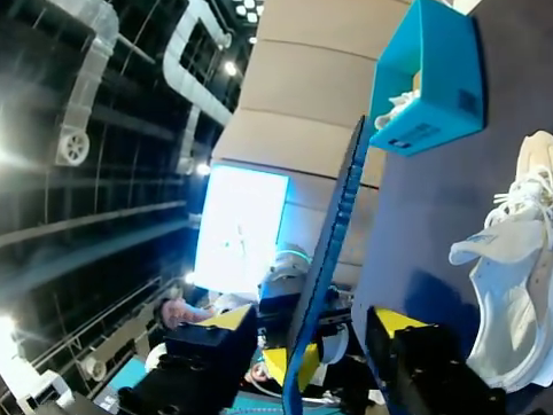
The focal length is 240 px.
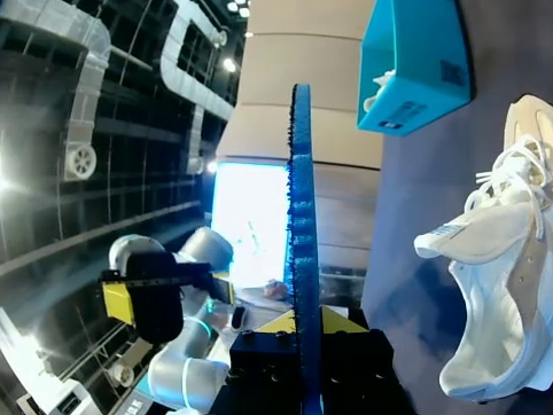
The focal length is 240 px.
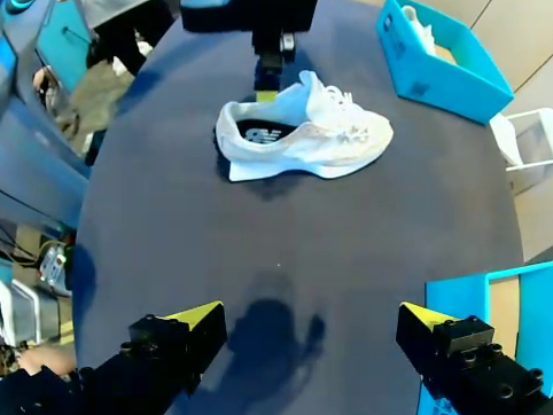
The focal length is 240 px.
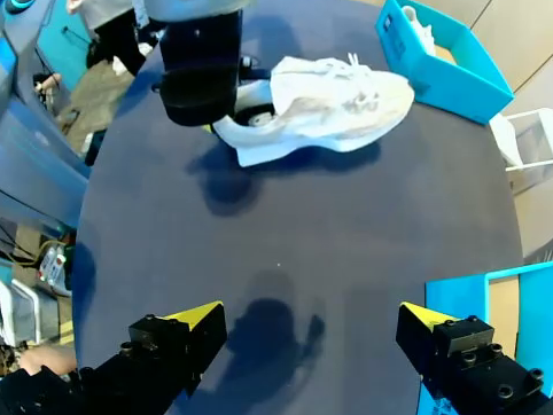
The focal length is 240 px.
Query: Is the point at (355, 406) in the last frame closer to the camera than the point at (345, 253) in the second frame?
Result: yes
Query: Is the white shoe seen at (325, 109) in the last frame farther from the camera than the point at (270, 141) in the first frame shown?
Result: no
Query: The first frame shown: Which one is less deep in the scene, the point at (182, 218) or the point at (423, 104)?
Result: the point at (423, 104)
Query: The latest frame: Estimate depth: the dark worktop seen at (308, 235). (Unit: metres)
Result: 0.36m
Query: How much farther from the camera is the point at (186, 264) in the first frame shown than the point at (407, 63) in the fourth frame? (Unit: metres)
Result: 6.88m
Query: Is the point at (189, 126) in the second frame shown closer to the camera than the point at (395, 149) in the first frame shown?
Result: no
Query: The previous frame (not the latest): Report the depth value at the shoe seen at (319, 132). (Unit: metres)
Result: 0.30m
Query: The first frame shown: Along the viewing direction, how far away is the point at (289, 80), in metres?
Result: 2.19m
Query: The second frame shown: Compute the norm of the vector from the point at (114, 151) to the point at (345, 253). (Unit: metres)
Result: 4.94m
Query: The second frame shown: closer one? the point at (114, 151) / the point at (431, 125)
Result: the point at (431, 125)
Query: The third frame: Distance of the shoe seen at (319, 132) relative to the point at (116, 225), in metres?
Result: 0.37m
